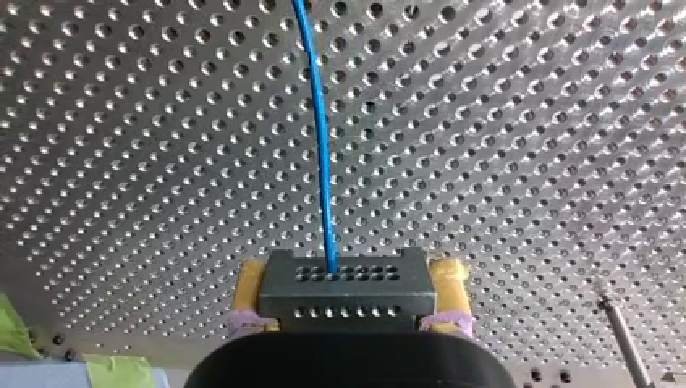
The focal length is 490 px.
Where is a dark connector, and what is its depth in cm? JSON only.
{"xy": [343, 280], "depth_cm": 11.6}
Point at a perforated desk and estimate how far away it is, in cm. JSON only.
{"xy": [500, 146], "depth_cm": 32.6}
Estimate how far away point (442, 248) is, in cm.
39.1
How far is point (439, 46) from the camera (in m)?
0.29
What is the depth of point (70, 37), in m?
0.29
